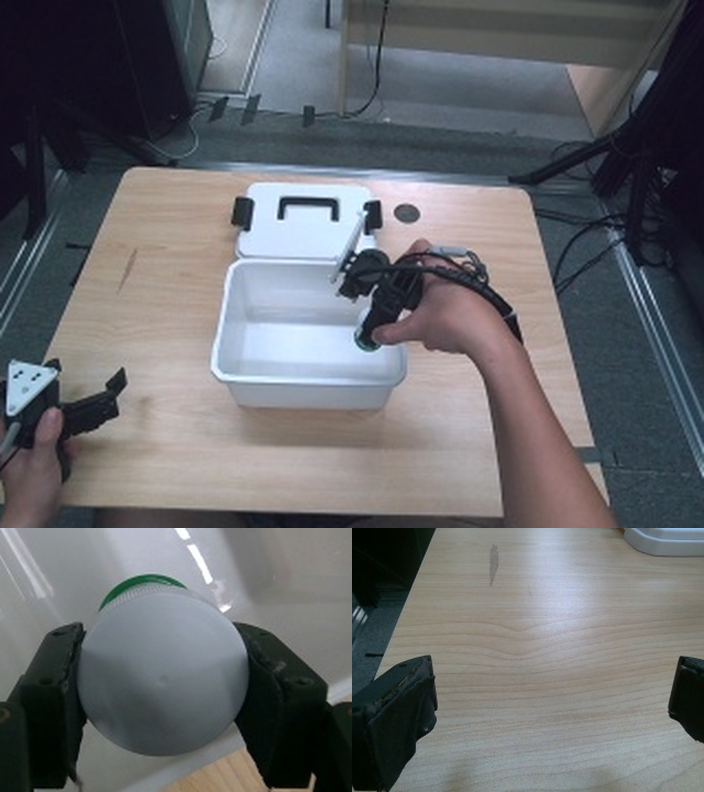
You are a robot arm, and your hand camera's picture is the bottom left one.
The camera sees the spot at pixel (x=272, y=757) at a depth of 3.2 in.
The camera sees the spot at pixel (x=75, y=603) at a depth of 8.7 in.
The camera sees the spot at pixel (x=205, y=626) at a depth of 3.4 in.
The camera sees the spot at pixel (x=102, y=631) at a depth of 3.3 in.
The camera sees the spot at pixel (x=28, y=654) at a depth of 8.8 in.
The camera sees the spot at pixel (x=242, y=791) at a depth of 10.7 in.
